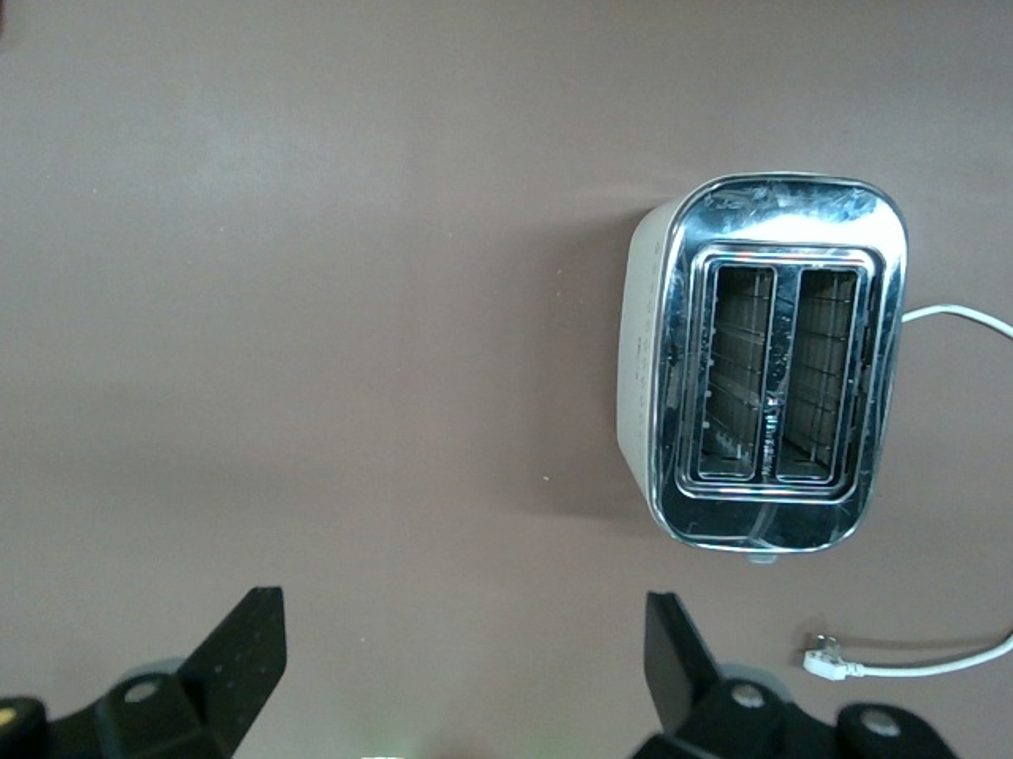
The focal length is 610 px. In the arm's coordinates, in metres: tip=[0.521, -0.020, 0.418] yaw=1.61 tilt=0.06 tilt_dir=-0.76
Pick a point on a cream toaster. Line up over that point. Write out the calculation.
Cream toaster: pixel (776, 364)
Going straight down, the gripper lands at: (513, 376)
Error right in the image ≈ 0.176 m
Error up in the image ≈ 0.032 m
Image right, in the arm's axes = (cos(yaw), sin(yaw)) = (cos(1.61), sin(1.61)) = (-0.039, 0.999)
Image up, in the arm's axes = (-sin(yaw), cos(yaw)) = (-0.999, -0.039)
Move = error right · image right + error up · image up = 0.176 · (-0.039, 0.999) + 0.032 · (-0.999, -0.039) = (-0.039, 0.175) m
New position = tip + move = (0.521, -0.020) + (-0.039, 0.175) = (0.482, 0.155) m
Length of the move = √((-0.039)² + 0.175²) = 0.179 m
Already lined up (within 0.02 m)? 0.179 ≥ 0.02, so no
